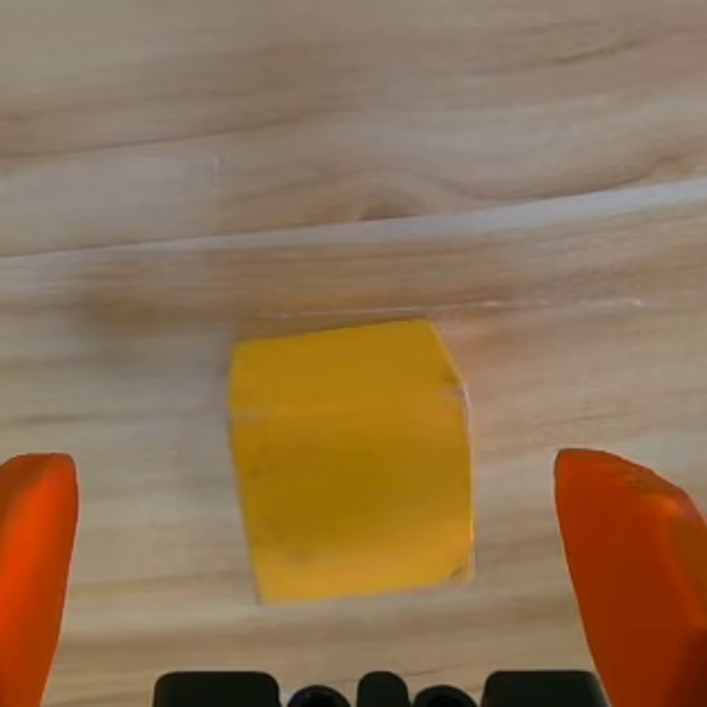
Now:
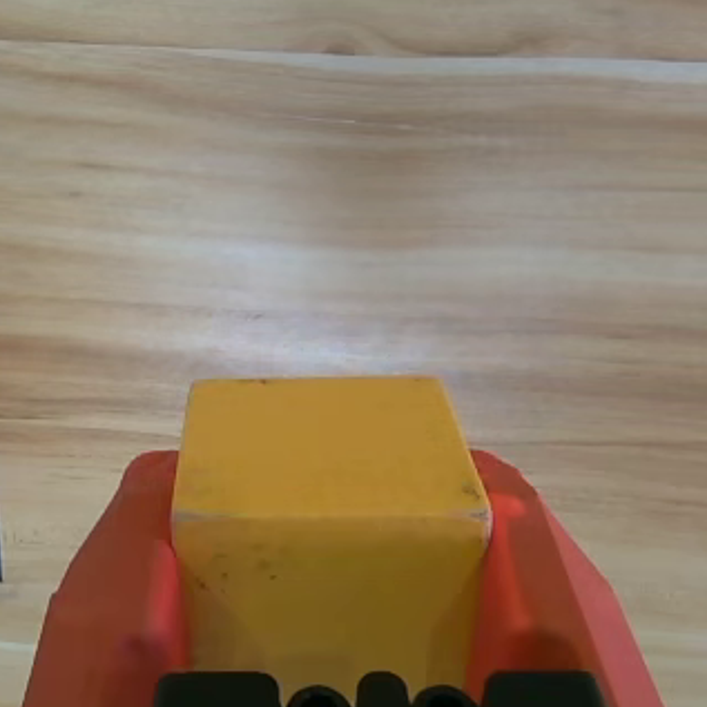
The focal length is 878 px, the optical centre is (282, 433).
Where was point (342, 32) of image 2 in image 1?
[386, 187]
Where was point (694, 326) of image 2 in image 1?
out of view
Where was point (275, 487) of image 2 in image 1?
moved
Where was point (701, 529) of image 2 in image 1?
out of view
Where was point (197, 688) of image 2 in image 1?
on the gripper
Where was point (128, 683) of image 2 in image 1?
on the gripper
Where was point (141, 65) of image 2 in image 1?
[90, 276]
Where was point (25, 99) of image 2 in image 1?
out of view
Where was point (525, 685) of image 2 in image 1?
on the gripper
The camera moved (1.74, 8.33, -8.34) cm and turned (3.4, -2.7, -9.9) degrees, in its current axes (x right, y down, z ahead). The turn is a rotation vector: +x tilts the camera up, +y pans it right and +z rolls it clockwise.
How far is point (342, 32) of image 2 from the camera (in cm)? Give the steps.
In image 1: (386, 187)
Lens distortion: small
Corrected for the turn = (386, 187) rotated by (-3.4, 2.7, 9.9) degrees = (462, 265)
Shift in y = 265 - 32 = 233 px
Pixels from centre = 265 - 433 = -168 px
Depth = (focal length * move down - pixels from centre * move ahead) / shift = (878 * 8.33 - (-168) * (-8.34)) / 233 = (7313.74 - 1401.12) / 233 = 5912.62 / 233 = 25.4 cm
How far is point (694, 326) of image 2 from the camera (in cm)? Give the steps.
In image 1: out of view, so can't triangulate
Depth by eye: about 27.3 cm
